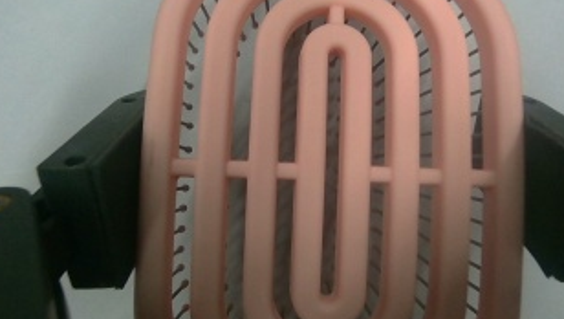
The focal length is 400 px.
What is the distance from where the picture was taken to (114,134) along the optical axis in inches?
2.98

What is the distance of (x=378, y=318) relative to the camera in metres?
0.075

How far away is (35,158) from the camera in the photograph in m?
0.120

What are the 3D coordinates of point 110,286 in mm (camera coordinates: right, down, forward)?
(-31, 23, 75)

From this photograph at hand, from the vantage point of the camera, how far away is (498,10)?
0.074 m

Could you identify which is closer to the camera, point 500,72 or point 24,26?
point 500,72

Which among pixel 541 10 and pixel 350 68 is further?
pixel 541 10

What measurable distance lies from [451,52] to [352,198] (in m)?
0.034

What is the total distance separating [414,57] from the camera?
75 millimetres

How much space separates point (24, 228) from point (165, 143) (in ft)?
0.087

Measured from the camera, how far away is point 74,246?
7.2 cm

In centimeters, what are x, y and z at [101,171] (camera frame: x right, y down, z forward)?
(-2.9, 0.2, 6.7)

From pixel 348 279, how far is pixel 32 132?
0.102 metres

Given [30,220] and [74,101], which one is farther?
[74,101]

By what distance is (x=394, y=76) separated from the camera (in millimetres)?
75

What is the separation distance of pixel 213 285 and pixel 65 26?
0.093 metres

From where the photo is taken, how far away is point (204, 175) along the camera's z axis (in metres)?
0.076

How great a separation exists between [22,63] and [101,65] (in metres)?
0.024

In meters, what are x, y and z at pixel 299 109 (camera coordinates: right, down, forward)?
(0.003, -0.010, 0.077)

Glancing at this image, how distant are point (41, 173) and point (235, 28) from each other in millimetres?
43

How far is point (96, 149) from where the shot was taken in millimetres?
70
